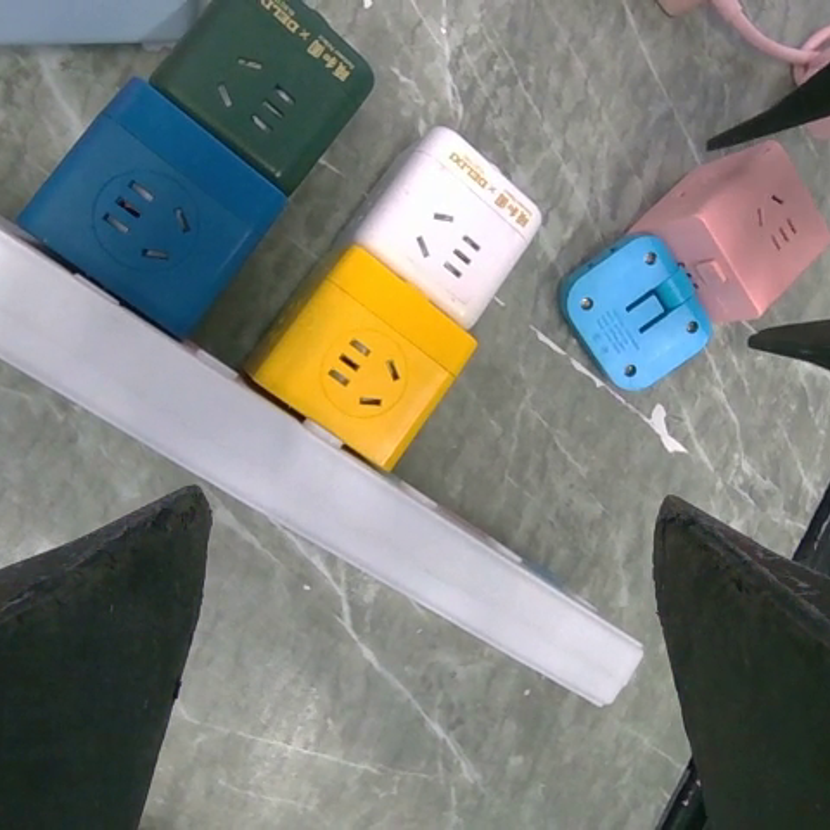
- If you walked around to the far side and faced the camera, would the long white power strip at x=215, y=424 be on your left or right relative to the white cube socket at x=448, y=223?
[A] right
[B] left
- [A] right
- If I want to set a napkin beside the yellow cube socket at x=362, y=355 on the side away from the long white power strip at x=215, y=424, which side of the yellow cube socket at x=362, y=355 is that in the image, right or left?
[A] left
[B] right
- [B] right
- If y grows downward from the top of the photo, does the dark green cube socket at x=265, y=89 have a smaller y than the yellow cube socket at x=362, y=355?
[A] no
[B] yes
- [B] yes
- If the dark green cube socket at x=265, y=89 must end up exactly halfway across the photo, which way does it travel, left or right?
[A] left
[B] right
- [B] right
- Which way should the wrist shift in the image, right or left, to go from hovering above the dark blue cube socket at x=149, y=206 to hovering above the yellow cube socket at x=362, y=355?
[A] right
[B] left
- [A] right
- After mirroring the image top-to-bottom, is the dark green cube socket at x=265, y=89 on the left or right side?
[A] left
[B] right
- [A] left
